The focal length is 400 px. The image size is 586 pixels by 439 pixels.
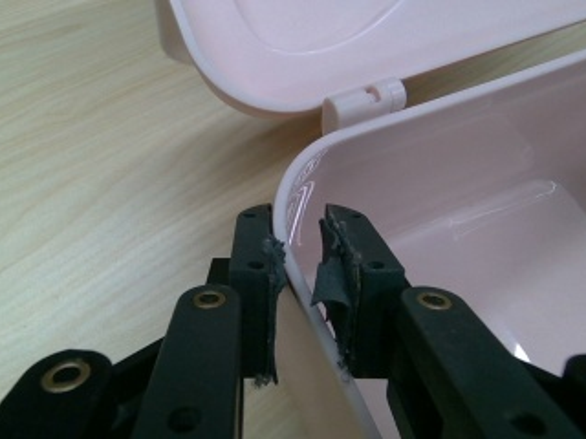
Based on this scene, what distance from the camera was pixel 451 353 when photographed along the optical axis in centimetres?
5.9

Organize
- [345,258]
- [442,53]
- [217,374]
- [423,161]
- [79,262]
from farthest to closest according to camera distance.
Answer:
[79,262] > [423,161] > [442,53] > [345,258] > [217,374]

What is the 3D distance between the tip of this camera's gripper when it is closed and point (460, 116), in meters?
0.084

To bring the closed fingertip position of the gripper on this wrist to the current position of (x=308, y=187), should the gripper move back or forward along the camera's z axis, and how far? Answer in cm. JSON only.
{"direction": "forward", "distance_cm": 1.9}

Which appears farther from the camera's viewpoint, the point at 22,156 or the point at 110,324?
the point at 22,156

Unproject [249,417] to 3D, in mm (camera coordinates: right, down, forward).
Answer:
(-20, 92, 183)

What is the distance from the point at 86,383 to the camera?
0.180ft

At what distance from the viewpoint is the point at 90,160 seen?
22.4 centimetres

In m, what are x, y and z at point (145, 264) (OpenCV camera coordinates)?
(-0.078, 0.024, 0.205)

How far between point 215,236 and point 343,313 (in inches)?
5.64

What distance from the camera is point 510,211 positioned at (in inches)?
9.77

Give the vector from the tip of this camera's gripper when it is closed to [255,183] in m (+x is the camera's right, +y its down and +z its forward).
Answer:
(-0.024, -0.028, 0.118)

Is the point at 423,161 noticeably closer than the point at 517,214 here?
Yes

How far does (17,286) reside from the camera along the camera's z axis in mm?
192

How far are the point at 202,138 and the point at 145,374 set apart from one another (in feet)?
0.629

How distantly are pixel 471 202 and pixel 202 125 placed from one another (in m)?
0.169

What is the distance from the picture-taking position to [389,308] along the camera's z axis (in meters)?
0.081

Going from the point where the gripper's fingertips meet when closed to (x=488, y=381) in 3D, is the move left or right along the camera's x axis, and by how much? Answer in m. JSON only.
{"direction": "right", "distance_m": 0.024}

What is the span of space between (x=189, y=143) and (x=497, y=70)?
225mm

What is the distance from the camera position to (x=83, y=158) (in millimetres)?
224

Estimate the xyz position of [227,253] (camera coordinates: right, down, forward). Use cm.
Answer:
(-3.5, 1.8, 21.3)

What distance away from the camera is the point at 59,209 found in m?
0.210

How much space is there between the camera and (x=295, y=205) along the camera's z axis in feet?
0.417

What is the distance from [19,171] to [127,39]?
0.378 ft

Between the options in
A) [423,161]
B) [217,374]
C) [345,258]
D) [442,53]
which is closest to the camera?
[217,374]

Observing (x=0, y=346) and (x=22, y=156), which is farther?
(x=22, y=156)

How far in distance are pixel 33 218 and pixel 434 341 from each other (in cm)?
21.8
